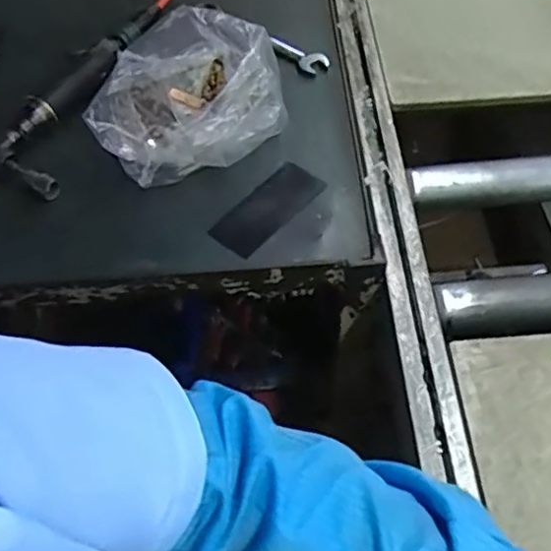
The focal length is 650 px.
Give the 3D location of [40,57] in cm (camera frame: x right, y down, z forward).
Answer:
(-29.0, -27.0, 78.7)

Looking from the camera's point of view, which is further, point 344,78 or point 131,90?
point 344,78

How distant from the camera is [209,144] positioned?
617 millimetres

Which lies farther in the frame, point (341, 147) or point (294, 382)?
point (294, 382)

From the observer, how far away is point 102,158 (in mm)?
688

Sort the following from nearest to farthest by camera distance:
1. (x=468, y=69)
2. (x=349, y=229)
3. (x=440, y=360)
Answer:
1. (x=440, y=360)
2. (x=349, y=229)
3. (x=468, y=69)

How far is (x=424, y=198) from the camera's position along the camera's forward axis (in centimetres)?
69.9

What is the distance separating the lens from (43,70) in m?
0.800

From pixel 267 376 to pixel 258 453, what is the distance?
59.9 cm

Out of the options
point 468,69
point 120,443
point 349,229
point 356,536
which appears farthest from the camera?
point 468,69

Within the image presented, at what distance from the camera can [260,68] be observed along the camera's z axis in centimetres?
61.1

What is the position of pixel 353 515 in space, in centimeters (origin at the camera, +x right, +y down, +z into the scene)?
(4.4, 13.5, 37.1)

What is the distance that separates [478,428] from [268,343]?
1.561 feet

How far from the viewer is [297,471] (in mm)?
372

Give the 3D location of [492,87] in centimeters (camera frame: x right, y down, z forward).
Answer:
(24.8, -21.6, 73.3)

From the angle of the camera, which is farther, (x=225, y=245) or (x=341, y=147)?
(x=341, y=147)

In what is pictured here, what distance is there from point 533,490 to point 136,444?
32.6 centimetres

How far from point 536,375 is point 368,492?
228 millimetres

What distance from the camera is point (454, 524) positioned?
369 millimetres

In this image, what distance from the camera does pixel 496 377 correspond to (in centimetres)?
53.9

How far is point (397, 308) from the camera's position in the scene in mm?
580

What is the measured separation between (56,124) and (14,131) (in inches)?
1.76

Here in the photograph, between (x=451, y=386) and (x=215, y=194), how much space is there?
28.8cm
